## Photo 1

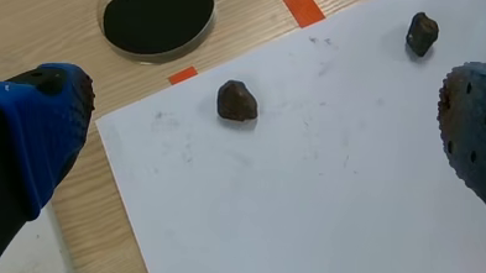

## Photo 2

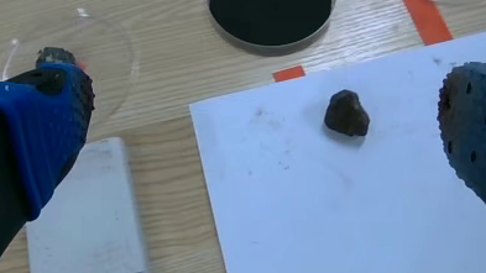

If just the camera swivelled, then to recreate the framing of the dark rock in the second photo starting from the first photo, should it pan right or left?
left

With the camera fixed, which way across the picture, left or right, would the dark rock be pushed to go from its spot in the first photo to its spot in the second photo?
right

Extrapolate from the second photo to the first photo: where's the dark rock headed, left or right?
left

